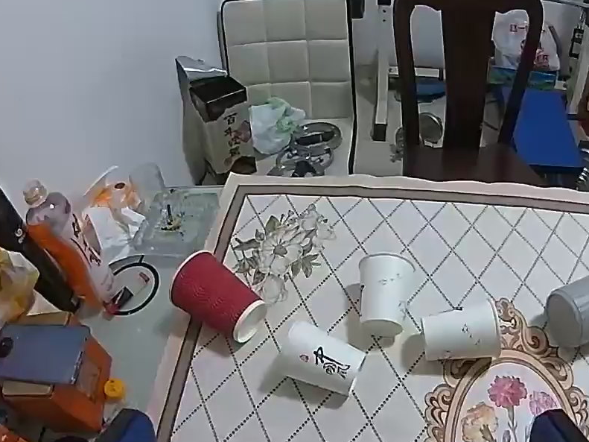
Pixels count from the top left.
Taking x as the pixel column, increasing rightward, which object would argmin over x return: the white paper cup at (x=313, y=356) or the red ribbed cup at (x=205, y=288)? the red ribbed cup
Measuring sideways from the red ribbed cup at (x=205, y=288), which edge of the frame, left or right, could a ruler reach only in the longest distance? right
